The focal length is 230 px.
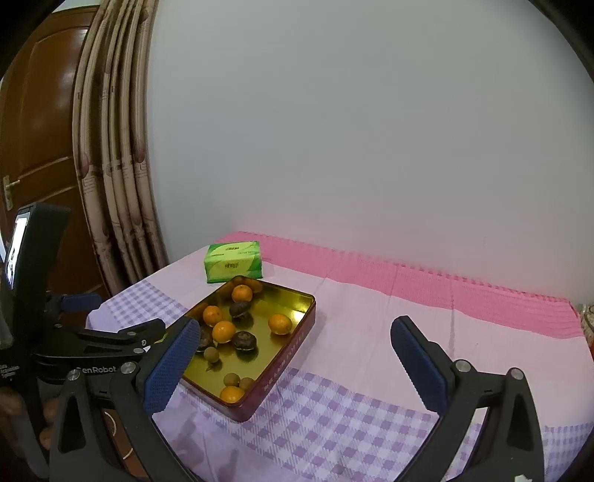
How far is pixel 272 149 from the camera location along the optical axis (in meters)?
0.620

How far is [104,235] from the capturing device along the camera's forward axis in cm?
86.5

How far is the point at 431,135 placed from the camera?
1.309 ft

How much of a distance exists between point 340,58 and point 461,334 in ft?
2.196

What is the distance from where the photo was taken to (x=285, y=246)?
0.681m

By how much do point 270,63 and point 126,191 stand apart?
0.952 metres

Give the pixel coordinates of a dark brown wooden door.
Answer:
[41,122]

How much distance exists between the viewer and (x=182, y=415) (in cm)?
21.7

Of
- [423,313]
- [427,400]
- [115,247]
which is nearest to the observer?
[427,400]

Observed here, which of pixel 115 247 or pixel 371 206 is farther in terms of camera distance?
pixel 115 247

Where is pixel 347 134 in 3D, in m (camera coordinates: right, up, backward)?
(0.126, 0.291, -0.499)

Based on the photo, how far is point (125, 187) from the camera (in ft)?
3.014

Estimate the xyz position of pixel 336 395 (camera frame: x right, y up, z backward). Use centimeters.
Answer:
(5.4, -19.0, -25.7)

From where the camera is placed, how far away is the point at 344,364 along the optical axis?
1.003ft

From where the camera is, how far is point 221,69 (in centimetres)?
56.9

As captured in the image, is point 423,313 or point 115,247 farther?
point 115,247

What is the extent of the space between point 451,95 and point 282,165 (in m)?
0.497

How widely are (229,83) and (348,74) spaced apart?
0.403 meters
